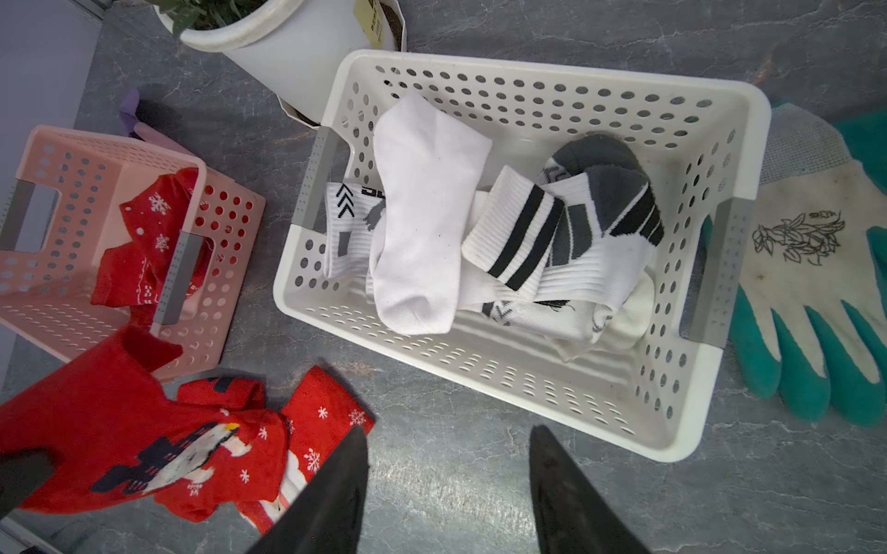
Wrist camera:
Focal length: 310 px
<question>To center the gripper on the glove located at <808, 329>, go left or right?</question>
<answer>right</answer>
<question>To center the gripper on the plain white sock located at <429, 153>, go left or right?</question>
<answer>left</answer>
<question>To center the gripper on the white basket located at <635, 397>, go left or right?</question>
<answer>right</answer>
<question>To center the gripper on the pale yellow tag located at <374, 31>, go left or right?</question>
<answer>left</answer>
